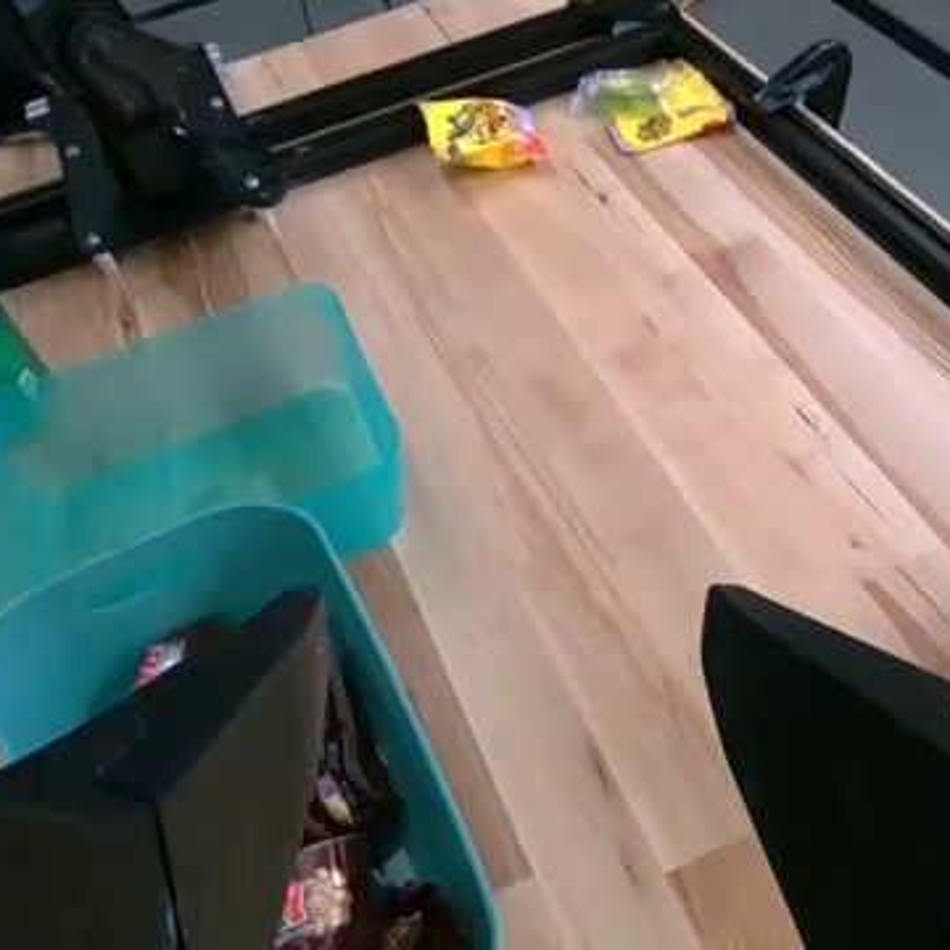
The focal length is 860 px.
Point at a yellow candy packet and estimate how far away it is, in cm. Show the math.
Location: (478, 130)
Edges: (428, 133), (537, 133)
Apparent size = 537 − 428 = 109 px
Physical size ≈ 7.2 cm
Distance = focal length × physical size ÷ apparent size = 860 × 7.2 ÷ 109 = 56.8 cm
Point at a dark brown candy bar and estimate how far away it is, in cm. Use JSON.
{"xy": [333, 914], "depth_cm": 27.2}
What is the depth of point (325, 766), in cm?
31.7
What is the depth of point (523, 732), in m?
0.350
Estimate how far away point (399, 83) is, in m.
0.617
